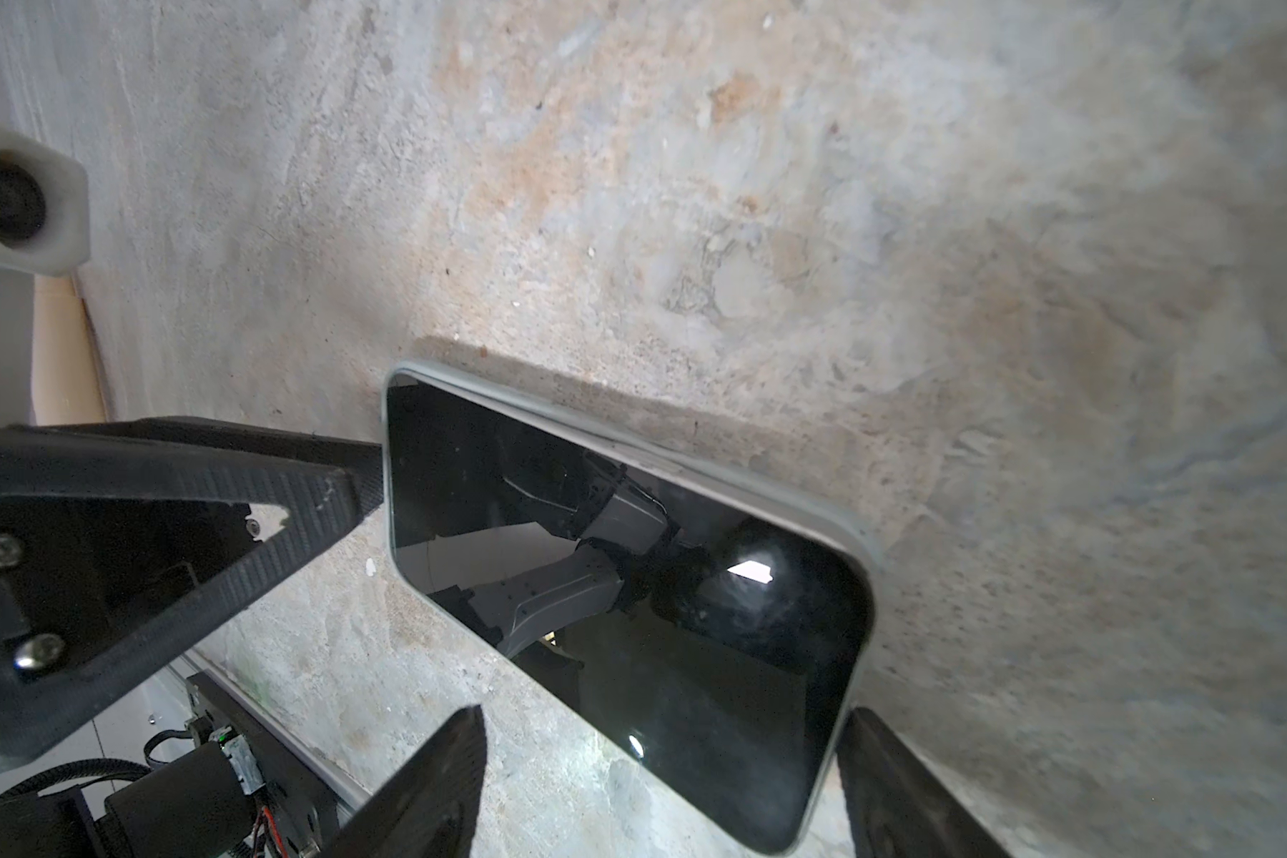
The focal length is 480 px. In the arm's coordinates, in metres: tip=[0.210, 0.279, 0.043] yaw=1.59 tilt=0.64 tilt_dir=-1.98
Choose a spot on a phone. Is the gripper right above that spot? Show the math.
Phone: pixel (659, 582)
Where the gripper would land: (684, 694)
Offset right in the picture ≈ -0.008 m
Offset up in the picture ≈ 0.023 m
Picture right, in the arm's axes = (cos(yaw), sin(yaw)) = (cos(1.59), sin(1.59)) = (-0.019, 1.000)
Picture up, in the arm's axes = (-sin(yaw), cos(yaw)) = (-1.000, -0.019)
Move = offset right × picture right + offset up × picture up = -0.008 × (-0.019, 1.000) + 0.023 × (-1.000, -0.019) = (-0.023, -0.008) m
Target = tip + move = (0.210, 0.279) + (-0.023, -0.008) = (0.187, 0.271) m
Distance to move = √((-0.023)² + (-0.008)²) = 0.024 m
Lined up (within 0.02 m)? 0.024 ≥ 0.02, so no
